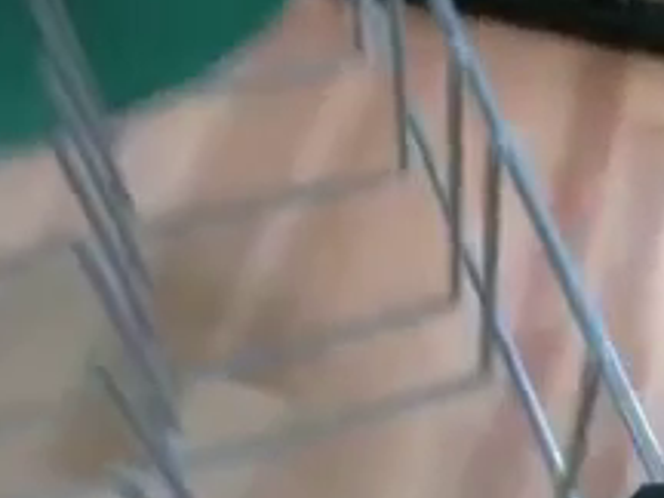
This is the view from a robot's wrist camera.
The estimated depth of point (573, 75) from the camera is 480 millimeters.
Measured from the camera, the farther of point (545, 75) and point (238, 16) is point (545, 75).
Checking point (388, 474) against point (278, 287), the farther from the camera turns out to be point (278, 287).
The camera is separated from point (44, 164) by 474 millimeters.
